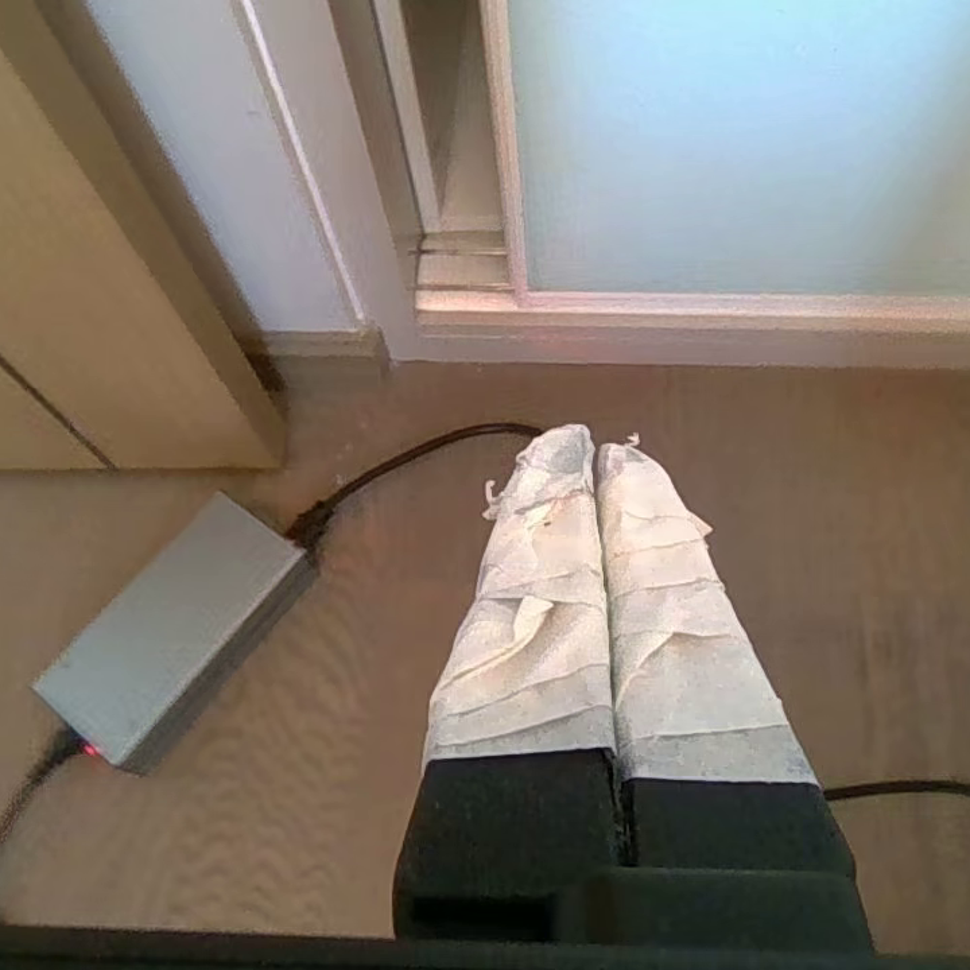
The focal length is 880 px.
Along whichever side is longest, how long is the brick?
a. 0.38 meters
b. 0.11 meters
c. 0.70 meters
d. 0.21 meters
d. 0.21 meters
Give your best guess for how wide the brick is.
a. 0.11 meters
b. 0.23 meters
a. 0.11 meters
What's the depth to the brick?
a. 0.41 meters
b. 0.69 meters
b. 0.69 meters
